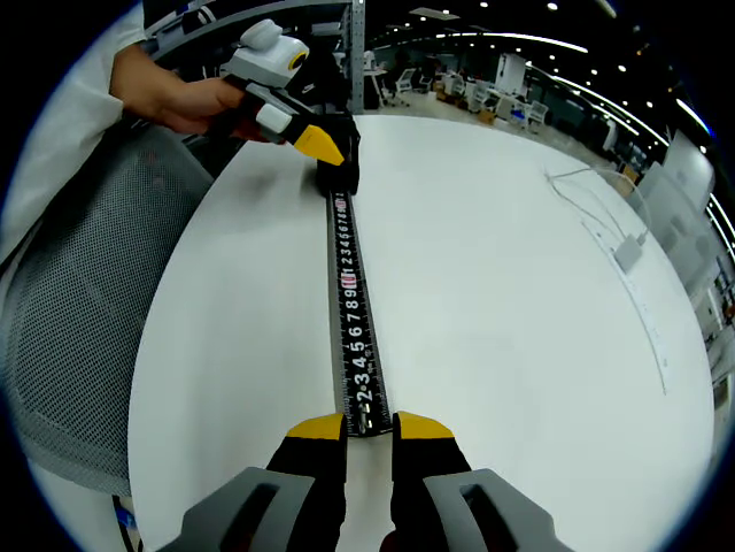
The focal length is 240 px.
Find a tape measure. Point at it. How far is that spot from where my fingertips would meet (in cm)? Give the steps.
Where the fingertips would meet: at (377, 403), depth ≈ 12.5 cm
Tape measure: at (356, 357), depth ≈ 14.0 cm
Forward = object depth - fingertip depth = 14.0 - 12.5 = 1.5 cm
Right of the fingertips ≈ -1.2 cm
Down from the fingertips ≈ -2.4 cm
Distance = √(forward² + right² + down²) = √(1.5² + (-1.2)² + (-2.4)²) = 3.1 cm
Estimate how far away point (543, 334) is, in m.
0.16
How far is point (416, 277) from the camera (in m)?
0.19
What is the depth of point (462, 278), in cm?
18.9
